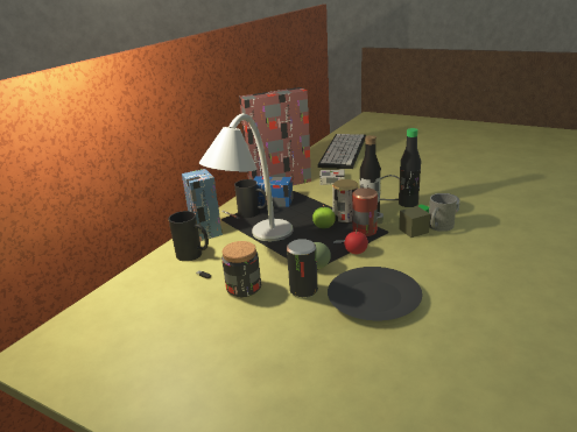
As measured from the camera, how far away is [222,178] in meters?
1.949

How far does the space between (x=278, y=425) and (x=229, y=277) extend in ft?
1.313

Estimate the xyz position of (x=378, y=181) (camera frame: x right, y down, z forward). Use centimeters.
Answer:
(25.7, -10.0, 147.1)

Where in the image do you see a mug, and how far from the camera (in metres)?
[248,198], 1.526 metres

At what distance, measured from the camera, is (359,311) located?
3.585 feet

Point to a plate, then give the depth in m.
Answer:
[374,294], 1.155 m

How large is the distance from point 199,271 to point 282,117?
61.3 centimetres

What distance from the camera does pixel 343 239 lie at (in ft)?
4.586

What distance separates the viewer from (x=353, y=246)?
50.89 inches

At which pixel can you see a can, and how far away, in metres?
(302, 268), 1.125 metres

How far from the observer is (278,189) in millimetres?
1583

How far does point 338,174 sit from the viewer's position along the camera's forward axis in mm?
1748

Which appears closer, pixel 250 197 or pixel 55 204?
pixel 55 204

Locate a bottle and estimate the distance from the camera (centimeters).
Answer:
[409,171], 149.7 centimeters

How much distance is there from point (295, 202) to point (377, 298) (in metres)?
0.573

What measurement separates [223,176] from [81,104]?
0.677 m

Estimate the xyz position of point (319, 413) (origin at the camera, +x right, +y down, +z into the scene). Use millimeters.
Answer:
(54, 339, 861)

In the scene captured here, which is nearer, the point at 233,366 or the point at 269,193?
the point at 233,366

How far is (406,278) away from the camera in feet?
3.883

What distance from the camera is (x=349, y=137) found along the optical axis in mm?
2116

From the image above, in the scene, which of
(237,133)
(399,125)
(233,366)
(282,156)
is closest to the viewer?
(233,366)
